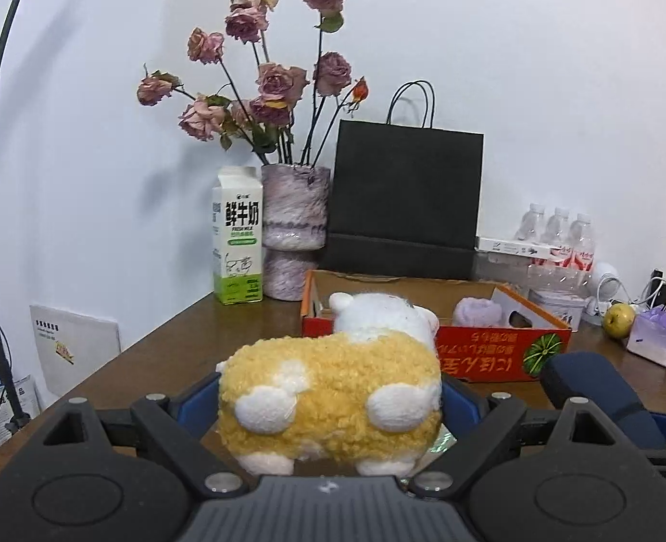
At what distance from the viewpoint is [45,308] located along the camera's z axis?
853 millimetres

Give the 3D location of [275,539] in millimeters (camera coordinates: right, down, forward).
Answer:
(-9, 40, 43)

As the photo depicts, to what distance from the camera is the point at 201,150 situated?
719 millimetres

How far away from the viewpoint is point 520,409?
0.087 metres

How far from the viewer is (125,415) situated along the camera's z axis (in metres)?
0.086

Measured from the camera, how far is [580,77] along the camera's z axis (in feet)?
1.902

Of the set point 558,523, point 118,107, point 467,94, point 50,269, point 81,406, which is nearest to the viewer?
point 558,523

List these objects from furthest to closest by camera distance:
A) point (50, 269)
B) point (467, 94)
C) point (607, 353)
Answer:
point (50, 269) > point (467, 94) > point (607, 353)

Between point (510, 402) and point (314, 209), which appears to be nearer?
point (510, 402)

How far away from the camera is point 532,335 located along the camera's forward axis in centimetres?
36.1

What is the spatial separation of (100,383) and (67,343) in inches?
31.39

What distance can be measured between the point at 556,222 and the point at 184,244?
0.812 m

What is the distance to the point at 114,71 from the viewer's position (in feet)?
2.296

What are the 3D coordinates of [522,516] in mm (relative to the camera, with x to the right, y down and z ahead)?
(32, 40, 43)

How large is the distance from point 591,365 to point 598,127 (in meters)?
0.701

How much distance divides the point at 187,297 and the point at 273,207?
349 mm

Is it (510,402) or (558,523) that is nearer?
(558,523)

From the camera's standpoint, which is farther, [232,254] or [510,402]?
[232,254]

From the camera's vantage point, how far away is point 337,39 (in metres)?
0.638

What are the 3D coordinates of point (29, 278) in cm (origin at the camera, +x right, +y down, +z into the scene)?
(-98.3, 1.0, 85.4)

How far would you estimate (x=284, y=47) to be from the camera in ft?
2.143

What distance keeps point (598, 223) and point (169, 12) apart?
1.135 metres

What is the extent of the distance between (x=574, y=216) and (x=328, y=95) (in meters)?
0.568
